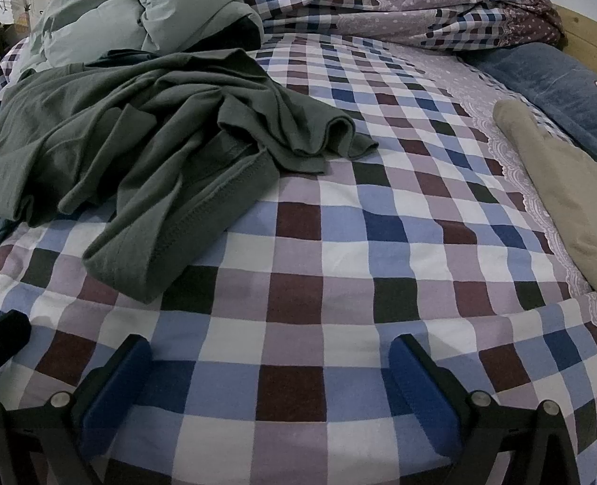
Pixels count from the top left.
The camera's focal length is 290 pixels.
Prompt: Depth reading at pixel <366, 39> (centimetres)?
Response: ~53.4 centimeters

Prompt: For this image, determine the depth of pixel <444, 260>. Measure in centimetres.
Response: ~14.9 centimeters

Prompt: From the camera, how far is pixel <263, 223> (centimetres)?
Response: ~15.3 centimeters

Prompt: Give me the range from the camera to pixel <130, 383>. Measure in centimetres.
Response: ~7.4 centimeters

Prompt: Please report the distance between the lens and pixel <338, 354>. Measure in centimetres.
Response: ~10.4 centimeters

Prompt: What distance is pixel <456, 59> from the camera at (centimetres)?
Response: ~58.7 centimeters

